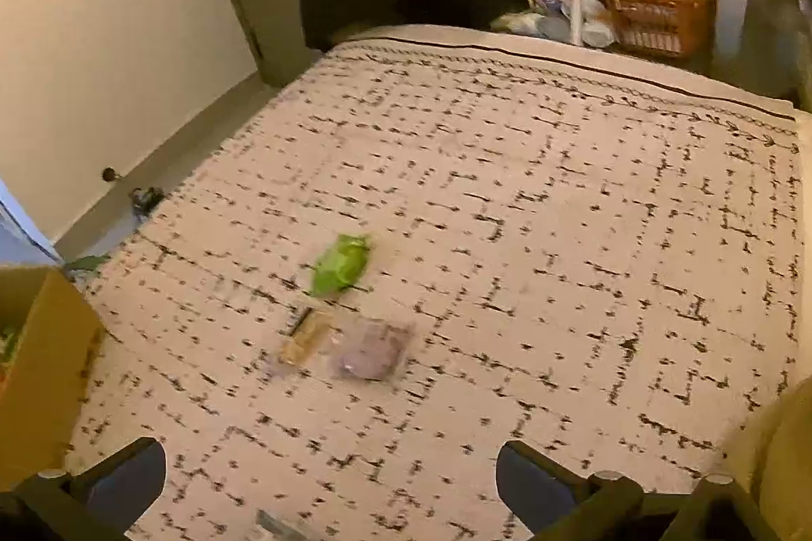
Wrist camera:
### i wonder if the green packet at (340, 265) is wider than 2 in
No

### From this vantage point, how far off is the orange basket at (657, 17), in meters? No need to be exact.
0.43

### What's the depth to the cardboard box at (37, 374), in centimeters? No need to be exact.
34

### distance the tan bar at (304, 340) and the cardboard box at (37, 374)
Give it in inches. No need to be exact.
8

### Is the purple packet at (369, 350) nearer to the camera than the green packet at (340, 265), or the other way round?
purple packet

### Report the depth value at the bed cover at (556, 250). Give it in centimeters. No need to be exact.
34

